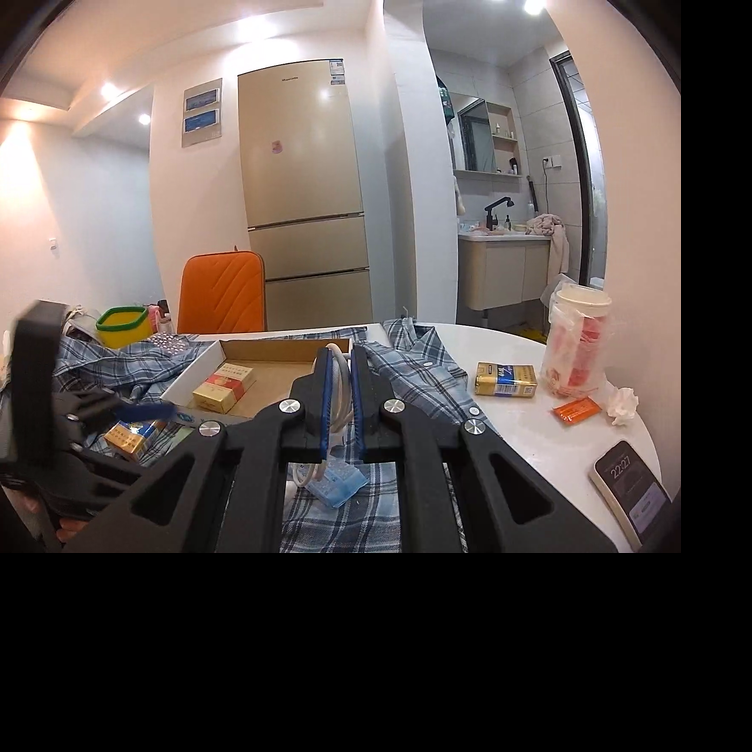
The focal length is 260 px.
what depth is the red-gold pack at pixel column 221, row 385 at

roughly 322 mm

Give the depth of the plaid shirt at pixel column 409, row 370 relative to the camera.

roughly 323 mm

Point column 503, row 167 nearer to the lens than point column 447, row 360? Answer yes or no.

no

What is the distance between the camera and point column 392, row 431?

roughly 66 mm

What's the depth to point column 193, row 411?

roughly 251 mm

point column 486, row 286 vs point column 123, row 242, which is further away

point column 123, row 242

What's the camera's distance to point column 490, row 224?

roughly 1566 mm

